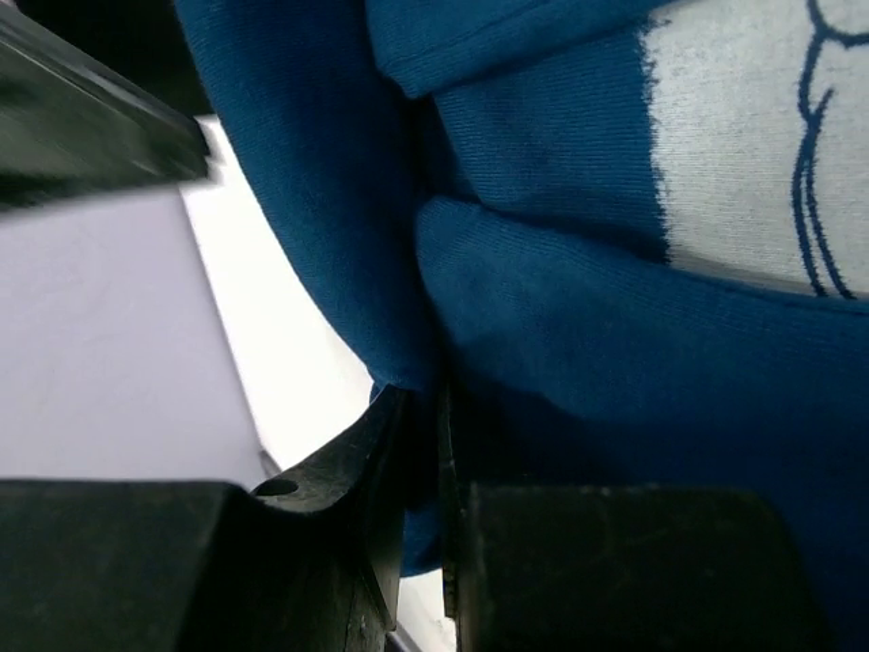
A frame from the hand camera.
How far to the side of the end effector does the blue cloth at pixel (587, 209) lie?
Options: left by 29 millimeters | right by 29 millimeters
right by 29 millimeters
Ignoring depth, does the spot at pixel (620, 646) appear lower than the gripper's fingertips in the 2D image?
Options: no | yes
yes
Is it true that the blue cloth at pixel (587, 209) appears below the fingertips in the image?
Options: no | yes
no
